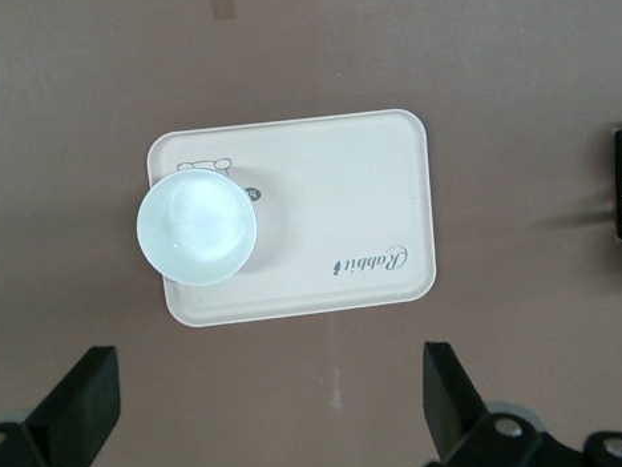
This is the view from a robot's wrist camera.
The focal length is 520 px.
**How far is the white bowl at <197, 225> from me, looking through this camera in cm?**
Around 55.8 cm.

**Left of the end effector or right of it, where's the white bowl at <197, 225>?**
Left.

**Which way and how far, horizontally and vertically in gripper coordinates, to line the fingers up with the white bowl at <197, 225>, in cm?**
Left: 10.8 cm, down: 4.4 cm.

